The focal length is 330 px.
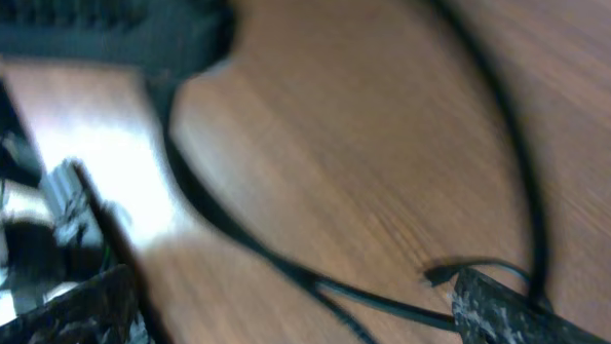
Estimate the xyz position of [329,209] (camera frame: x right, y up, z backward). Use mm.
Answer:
(31, -50, -442)

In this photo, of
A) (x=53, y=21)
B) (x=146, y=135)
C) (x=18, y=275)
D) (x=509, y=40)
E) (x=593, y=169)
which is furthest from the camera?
(x=146, y=135)

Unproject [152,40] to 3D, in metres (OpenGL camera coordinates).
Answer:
(-0.032, 0.028, -0.068)

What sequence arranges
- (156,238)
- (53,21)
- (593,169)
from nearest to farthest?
(53,21) < (593,169) < (156,238)

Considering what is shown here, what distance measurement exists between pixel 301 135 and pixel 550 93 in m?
0.316

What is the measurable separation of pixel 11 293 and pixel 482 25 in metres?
0.657

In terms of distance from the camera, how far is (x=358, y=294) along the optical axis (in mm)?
408

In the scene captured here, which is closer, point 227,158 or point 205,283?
point 205,283

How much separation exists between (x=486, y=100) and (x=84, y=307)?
1.536ft

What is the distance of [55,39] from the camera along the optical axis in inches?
2.74

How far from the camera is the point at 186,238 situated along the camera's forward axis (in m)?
0.483

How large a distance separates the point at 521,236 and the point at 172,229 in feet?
1.501

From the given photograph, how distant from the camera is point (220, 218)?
0.478m

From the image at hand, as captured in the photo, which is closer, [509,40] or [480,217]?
[480,217]

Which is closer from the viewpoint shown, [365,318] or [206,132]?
[365,318]

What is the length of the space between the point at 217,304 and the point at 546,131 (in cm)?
46.8

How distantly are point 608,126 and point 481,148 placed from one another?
0.440ft

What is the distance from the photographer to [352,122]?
46.5 centimetres

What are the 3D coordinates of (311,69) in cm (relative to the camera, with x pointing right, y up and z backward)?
(0.9, 15.5, -50.2)

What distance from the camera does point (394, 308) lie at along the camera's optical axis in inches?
15.51

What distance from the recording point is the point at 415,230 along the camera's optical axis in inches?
16.13

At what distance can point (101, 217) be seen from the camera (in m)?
0.530

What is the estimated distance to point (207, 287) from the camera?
0.457 metres
